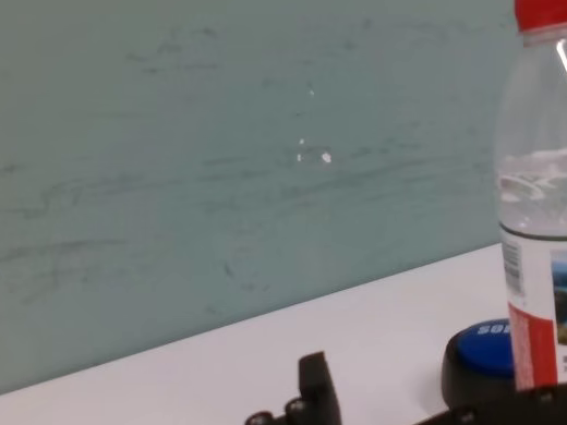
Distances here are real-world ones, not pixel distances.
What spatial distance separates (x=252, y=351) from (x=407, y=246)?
0.202 meters

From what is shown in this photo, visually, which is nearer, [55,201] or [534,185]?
[534,185]

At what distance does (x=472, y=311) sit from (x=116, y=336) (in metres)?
0.283

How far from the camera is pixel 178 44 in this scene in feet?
1.665

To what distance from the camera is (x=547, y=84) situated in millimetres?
263

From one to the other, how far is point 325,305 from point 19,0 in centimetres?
33.2

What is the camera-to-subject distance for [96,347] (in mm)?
521

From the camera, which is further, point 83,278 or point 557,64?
point 83,278

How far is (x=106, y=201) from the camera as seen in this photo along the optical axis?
50.5 cm

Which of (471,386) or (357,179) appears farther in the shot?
(357,179)

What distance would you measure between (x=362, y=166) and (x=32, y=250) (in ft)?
0.928

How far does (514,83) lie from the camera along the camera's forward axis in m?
0.275

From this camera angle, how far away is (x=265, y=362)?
0.480 meters

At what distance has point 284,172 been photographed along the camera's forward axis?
560 mm

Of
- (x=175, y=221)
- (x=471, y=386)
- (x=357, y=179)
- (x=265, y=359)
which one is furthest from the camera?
(x=357, y=179)

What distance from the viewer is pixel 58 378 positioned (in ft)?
1.661

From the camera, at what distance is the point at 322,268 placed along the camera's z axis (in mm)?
590

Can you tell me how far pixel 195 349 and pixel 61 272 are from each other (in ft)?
0.386

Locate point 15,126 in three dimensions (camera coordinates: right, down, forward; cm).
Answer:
(-18.8, -6.0, 47.3)

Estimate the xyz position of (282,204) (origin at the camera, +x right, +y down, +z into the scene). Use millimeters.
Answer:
(0, -7, 564)

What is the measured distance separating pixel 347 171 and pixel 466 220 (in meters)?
0.147

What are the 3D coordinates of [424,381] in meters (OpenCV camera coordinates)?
(0.091, 0.109, 0.418)

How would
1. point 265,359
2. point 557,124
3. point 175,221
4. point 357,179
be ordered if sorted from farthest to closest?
point 357,179, point 175,221, point 265,359, point 557,124
